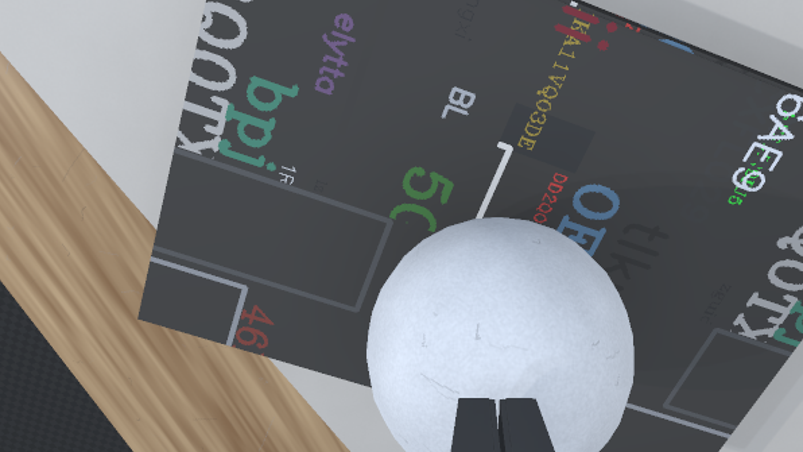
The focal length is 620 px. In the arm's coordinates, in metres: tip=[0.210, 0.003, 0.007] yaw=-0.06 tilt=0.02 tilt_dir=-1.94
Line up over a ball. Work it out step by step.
Ball: pixel (500, 337)
Going straight down, the gripper lands at: (493, 411)
Offset right in the image ~ 0.001 m
Offset up in the image ~ 0.012 m
Image right, in the arm's axes = (cos(yaw), sin(yaw)) = (cos(-0.06), sin(-0.06)) = (0.998, -0.060)
Image up, in the arm's axes = (-sin(yaw), cos(yaw)) = (0.060, 0.998)
Move = offset right * image right + offset up * image up = 0.001 * (0.998, -0.060) + 0.012 * (0.060, 0.998) = (0.002, 0.012) m
New position = tip + move = (0.210, 0.003) + (0.002, 0.012) = (0.212, 0.015) m
Length of the move = sqrt(0.002**2 + 0.012**2) = 0.012 m
Lined up already (within 0.02 m)? 0.012 < 0.02, so yes
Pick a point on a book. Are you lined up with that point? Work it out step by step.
Book: pixel (499, 112)
Going straight down, the gripper lands at: (493, 411)
Offset right in the image ~ 0.004 m
Offset up in the image ~ 0.042 m
Image right, in the arm's axes = (cos(yaw), sin(yaw)) = (cos(-0.06), sin(-0.06)) = (0.998, -0.060)
Image up, in the arm's axes = (-sin(yaw), cos(yaw)) = (0.060, 0.998)
Move = offset right * image right + offset up * image up = 0.004 * (0.998, -0.060) + 0.042 * (0.060, 0.998) = (0.007, 0.042) m
New position = tip + move = (0.210, 0.003) + (0.007, 0.042) = (0.217, 0.045) m
Length of the move = sqrt(0.007**2 + 0.042**2) = 0.043 m
Lined up (within 0.02 m)? 0.043 >= 0.02, so no
